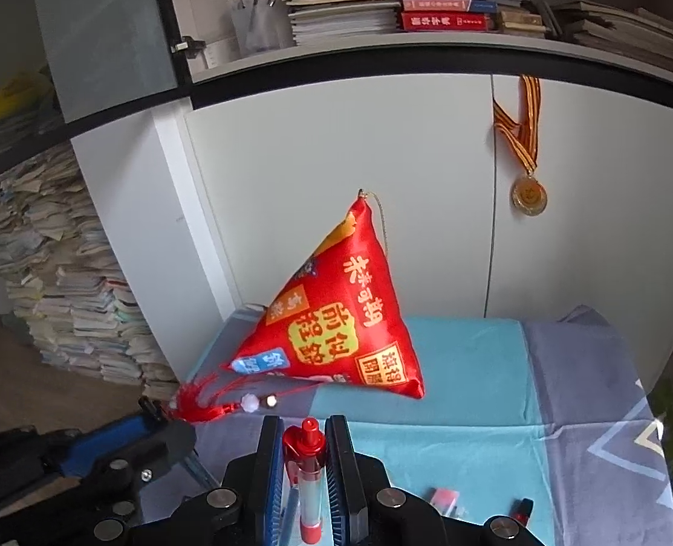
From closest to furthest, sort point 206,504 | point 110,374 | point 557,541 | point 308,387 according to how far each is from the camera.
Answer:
point 206,504
point 557,541
point 308,387
point 110,374

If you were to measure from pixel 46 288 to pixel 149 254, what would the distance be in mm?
716

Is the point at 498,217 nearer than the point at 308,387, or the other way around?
the point at 308,387

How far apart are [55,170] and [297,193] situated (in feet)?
2.14

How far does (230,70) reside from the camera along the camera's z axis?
56.6 centimetres

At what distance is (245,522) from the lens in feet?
0.21

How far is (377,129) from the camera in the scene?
0.57 metres

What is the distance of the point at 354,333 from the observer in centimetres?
34.9

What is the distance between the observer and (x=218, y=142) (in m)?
0.63

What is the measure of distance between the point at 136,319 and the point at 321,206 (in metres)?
0.69

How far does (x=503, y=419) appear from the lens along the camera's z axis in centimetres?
33.6

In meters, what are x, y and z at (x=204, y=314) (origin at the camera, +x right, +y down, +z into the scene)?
(-0.288, 0.088, 0.776)

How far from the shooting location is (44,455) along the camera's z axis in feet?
0.35

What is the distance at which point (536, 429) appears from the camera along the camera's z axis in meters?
0.32

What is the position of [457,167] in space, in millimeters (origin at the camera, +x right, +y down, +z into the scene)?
(198, -176, 573)

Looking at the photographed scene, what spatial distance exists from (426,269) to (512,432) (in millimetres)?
399

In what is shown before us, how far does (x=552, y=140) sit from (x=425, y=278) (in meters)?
0.35

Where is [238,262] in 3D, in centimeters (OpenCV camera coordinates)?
(-20.4, -2.5, 76.2)

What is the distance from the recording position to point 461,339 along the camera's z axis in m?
0.45

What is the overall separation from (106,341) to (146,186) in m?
0.73

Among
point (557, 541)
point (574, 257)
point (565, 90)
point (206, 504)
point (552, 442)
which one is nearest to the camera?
point (206, 504)

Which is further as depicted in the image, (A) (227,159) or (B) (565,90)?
(A) (227,159)

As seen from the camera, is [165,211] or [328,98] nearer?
[328,98]
